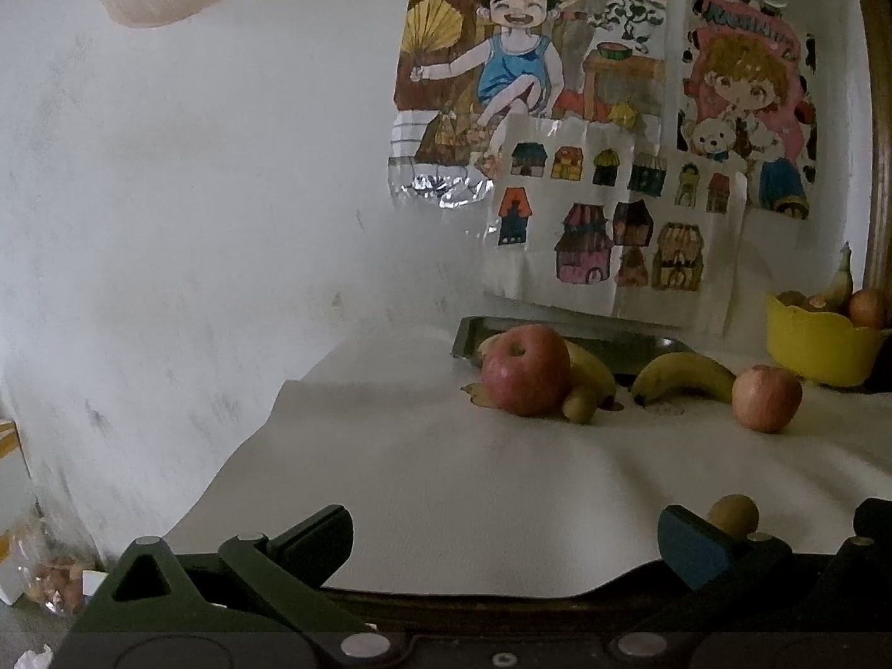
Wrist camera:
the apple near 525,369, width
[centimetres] roughly 6.6 centimetres
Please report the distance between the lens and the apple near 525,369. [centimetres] roughly 34.3 centimetres
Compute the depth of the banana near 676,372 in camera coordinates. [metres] roughly 0.435 metres
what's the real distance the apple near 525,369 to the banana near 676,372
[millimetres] roughly 176 millimetres
